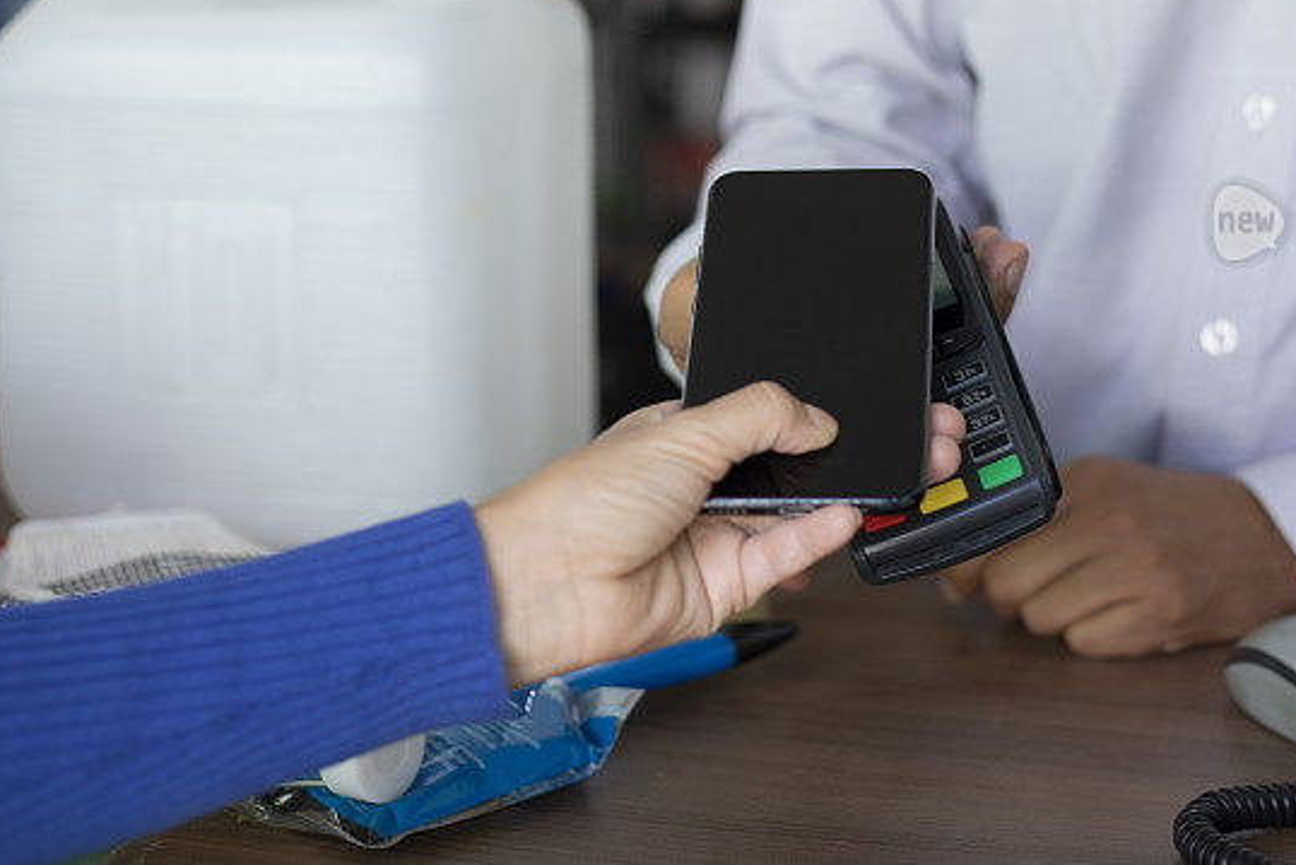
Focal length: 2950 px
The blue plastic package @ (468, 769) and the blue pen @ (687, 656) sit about 10.7cm from each other.
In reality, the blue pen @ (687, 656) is 1.4cm wide.
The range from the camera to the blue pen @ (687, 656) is 107.8cm.
